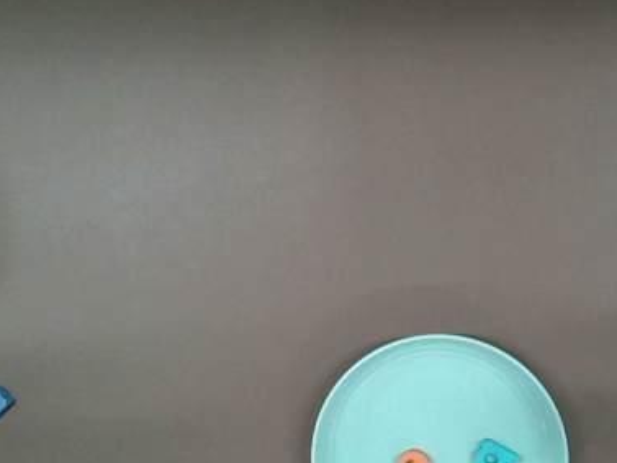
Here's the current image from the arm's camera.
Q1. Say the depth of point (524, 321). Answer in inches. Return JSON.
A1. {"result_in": 18.9}

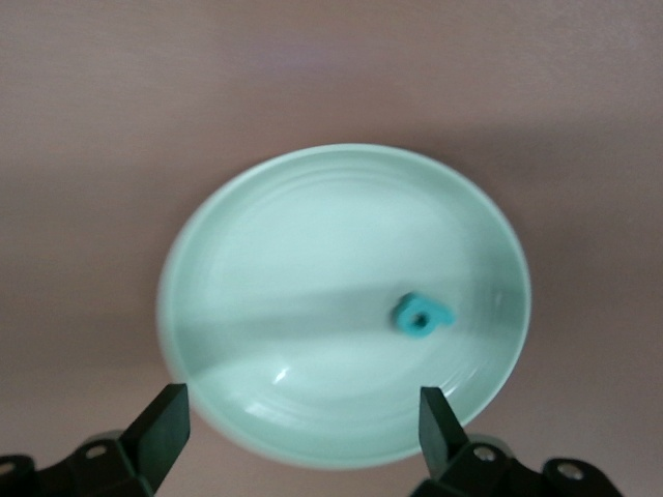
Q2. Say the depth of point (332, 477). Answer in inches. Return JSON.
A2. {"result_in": 11.5}

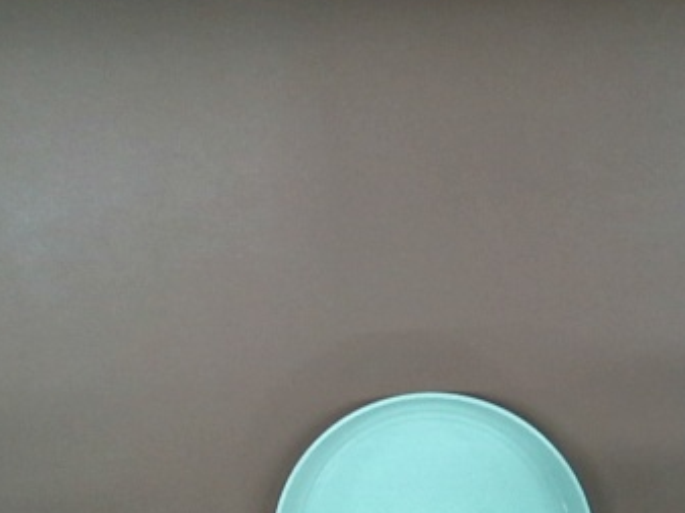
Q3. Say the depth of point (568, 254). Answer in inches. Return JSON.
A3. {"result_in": 19.0}

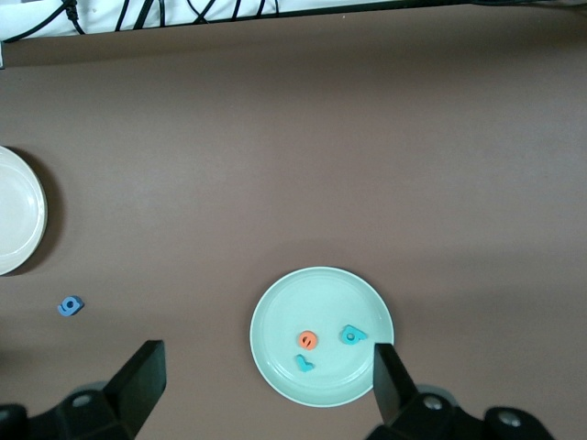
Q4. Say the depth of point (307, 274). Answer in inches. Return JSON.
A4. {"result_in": 19.6}

